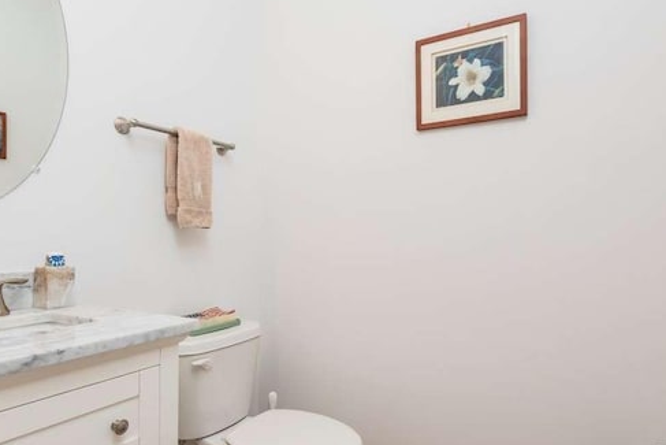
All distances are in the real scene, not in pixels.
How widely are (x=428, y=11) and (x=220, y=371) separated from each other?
1488 millimetres

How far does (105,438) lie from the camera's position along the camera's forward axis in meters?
0.85

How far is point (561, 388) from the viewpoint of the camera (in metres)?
1.32

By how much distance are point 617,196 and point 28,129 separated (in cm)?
172

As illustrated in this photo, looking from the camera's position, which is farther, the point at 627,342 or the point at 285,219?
the point at 285,219

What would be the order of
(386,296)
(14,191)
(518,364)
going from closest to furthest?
(14,191)
(518,364)
(386,296)

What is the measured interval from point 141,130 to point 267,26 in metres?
0.87

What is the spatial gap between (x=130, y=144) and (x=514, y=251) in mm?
1338

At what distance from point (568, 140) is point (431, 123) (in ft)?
1.49

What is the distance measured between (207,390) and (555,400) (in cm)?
112

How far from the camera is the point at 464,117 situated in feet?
4.94

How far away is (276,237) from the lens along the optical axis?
6.39 ft

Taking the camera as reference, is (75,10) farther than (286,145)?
No

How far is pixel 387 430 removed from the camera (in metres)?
1.63

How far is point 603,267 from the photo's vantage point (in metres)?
1.28

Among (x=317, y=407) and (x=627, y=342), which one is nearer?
(x=627, y=342)

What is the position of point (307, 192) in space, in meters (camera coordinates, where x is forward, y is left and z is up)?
(1.86, 0.11, 0.13)

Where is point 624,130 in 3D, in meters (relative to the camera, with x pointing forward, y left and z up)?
(1.27, -0.87, 0.27)

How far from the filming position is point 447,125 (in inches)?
60.4

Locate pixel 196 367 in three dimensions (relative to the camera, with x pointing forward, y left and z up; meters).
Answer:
(1.33, 0.43, -0.46)

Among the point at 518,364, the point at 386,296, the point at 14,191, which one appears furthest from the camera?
the point at 386,296

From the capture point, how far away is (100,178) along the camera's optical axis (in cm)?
134

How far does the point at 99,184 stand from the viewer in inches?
52.7
